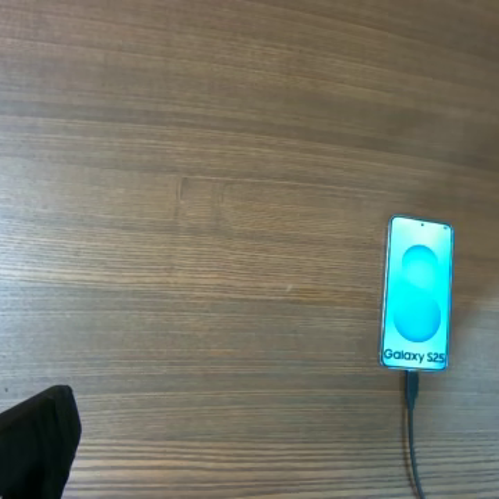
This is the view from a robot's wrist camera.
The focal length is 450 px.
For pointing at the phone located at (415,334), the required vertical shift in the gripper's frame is down.
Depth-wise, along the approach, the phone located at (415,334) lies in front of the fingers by 0.280 metres.
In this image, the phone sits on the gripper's right.
